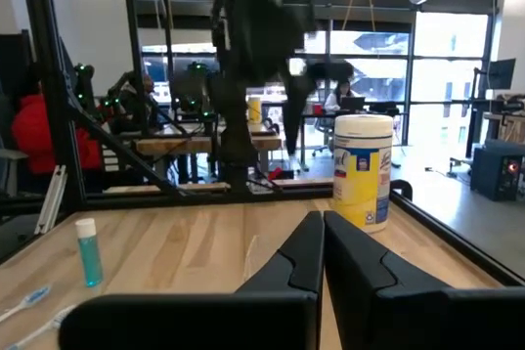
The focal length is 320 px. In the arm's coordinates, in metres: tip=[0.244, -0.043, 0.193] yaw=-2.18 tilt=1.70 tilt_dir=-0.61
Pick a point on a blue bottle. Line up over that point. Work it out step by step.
Blue bottle: pixel (85, 225)
Spot straight below the gripper: below the picture
Offset right in the picture ≈ -0.296 m
Offset up in the picture ≈ 0.292 m
Picture right, in the arm's axes = (cos(yaw), sin(yaw)) = (cos(-2.18), sin(-2.18)) = (-0.572, -0.820)
Picture up, in the arm's axes = (-sin(yaw), cos(yaw)) = (0.820, -0.572)
Move = offset right × picture right + offset up × picture up = -0.296 × (-0.572, -0.820) + 0.292 × (0.820, -0.572) = (0.409, 0.076) m
Target = tip + move = (0.244, -0.043) + (0.409, 0.076) = (0.653, 0.033) m
Length of the move = √(0.409² + 0.076²) = 0.416 m
Lined up to begin with (within 0.02 m)? 0.416 ≥ 0.02, so no
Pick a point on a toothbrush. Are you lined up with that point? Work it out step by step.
Toothbrush: pixel (32, 335)
Spot straight below the gripper: below the picture
Offset right in the picture ≈ -0.302 m
Offset up in the picture ≈ 0.189 m
Picture right, in the arm's axes = (cos(yaw), sin(yaw)) = (cos(-2.18), sin(-2.18)) = (-0.572, -0.820)
Picture up, in the arm's axes = (-sin(yaw), cos(yaw)) = (0.820, -0.572)
Move = offset right × picture right + offset up × picture up = -0.302 × (-0.572, -0.820) + 0.189 × (0.820, -0.572) = (0.328, 0.140) m
Target = tip + move = (0.244, -0.043) + (0.328, 0.140) = (0.572, 0.097) m
Length of the move = √(0.328² + 0.140²) = 0.357 m
Lined up (within 0.02 m)? 0.357 ≥ 0.02, so no
